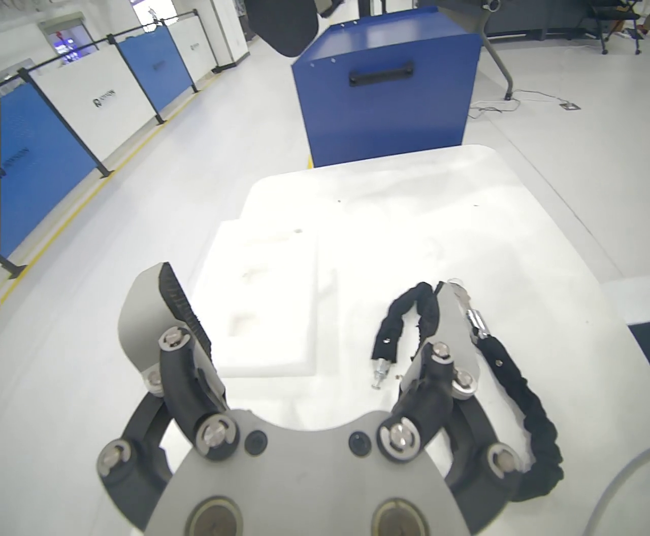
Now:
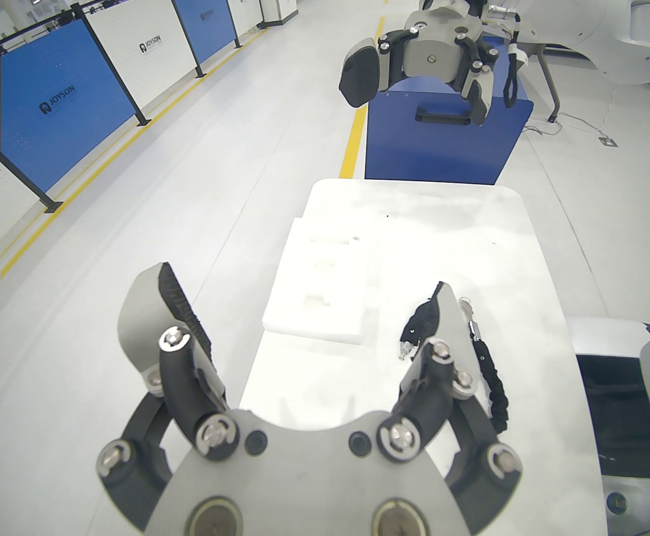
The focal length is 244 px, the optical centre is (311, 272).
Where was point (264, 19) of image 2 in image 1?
[218, 64]
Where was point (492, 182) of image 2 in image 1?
[458, 142]
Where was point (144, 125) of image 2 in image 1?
[108, 176]
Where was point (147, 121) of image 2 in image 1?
[110, 172]
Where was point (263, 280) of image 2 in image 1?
hidden
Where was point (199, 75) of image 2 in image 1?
[159, 122]
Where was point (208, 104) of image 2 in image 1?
[169, 147]
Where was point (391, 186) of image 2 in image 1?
[341, 170]
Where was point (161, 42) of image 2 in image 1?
[115, 96]
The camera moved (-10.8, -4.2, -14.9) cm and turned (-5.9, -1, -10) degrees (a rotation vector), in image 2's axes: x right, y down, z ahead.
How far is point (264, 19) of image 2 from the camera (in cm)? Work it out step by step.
Match in image 1: (218, 64)
Lens distortion: too large to triangulate
Estimated depth ≈ 464.5 cm
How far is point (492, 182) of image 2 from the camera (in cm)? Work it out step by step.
Match in image 1: (458, 142)
Lens distortion: too large to triangulate
Estimated depth ≈ 71.2 cm
